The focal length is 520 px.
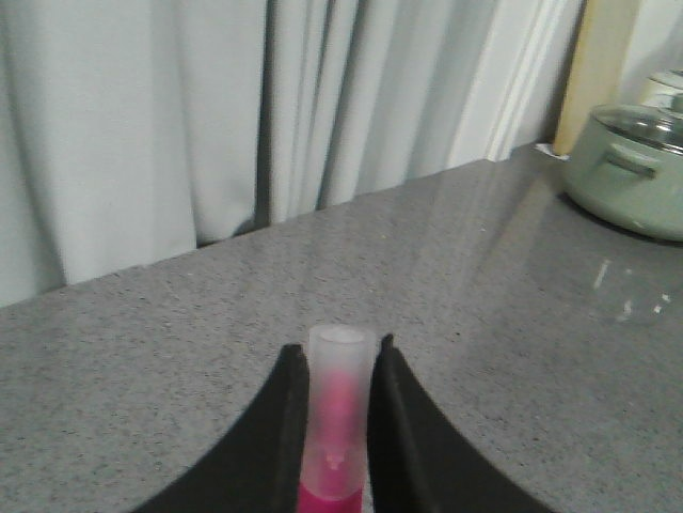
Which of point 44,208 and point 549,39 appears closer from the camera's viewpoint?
point 44,208

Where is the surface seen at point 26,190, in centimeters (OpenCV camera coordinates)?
(-25.2, -3.6, 42.4)

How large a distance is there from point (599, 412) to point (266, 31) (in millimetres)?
471

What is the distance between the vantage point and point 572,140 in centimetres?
105.4

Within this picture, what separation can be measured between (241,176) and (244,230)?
78 mm

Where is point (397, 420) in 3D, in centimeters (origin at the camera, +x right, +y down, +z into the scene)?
(0.9, 2.9, 8.3)

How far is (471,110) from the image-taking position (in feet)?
2.85

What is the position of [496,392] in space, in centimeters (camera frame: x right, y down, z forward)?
(12.8, 13.0, 43.9)

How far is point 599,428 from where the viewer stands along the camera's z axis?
16.77 inches

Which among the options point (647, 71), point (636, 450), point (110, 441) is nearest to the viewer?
point (110, 441)

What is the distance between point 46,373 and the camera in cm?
37.2

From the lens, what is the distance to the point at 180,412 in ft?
1.20

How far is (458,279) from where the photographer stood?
58.4 centimetres

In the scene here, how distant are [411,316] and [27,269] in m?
0.34

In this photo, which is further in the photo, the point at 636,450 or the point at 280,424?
the point at 636,450

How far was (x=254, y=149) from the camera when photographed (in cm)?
59.0

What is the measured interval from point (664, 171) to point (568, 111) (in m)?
0.36

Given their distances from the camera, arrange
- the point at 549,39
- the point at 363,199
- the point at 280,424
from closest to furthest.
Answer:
the point at 280,424 < the point at 363,199 < the point at 549,39

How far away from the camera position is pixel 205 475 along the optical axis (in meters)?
0.07

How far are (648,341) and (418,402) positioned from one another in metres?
0.55

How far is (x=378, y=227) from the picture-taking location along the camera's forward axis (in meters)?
0.66

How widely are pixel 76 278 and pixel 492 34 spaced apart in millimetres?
663

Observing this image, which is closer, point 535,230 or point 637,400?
point 637,400
